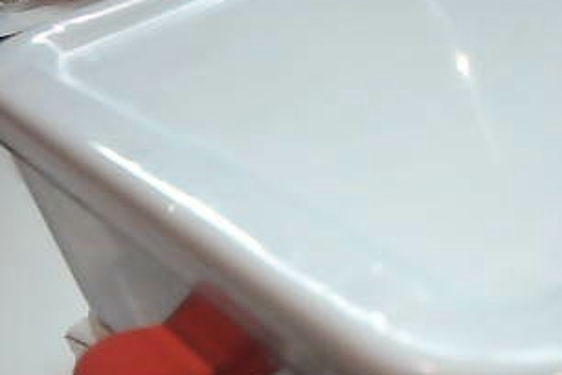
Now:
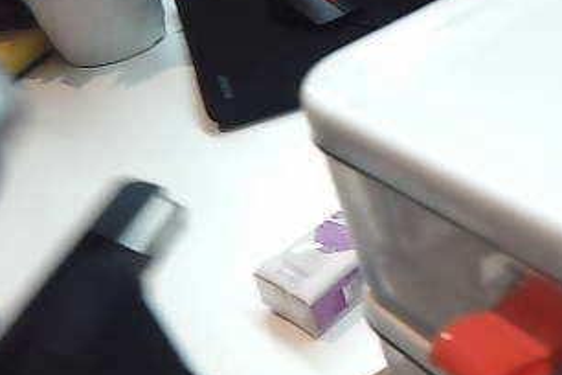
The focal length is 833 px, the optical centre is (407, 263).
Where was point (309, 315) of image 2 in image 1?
out of view
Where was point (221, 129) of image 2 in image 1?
hidden
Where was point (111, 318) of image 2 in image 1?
out of view
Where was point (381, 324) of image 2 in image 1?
out of view
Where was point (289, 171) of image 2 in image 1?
hidden
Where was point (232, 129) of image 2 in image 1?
hidden
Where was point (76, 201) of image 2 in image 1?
out of view
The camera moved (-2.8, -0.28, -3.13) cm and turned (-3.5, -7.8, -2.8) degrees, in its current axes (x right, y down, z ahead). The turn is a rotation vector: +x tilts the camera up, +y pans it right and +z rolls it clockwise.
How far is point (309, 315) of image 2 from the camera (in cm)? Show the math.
In image 1: out of view, so can't triangulate
Estimated depth ≈ 48.1 cm
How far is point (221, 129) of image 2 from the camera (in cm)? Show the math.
In image 1: hidden, so can't triangulate
Estimated depth ≈ 73.2 cm
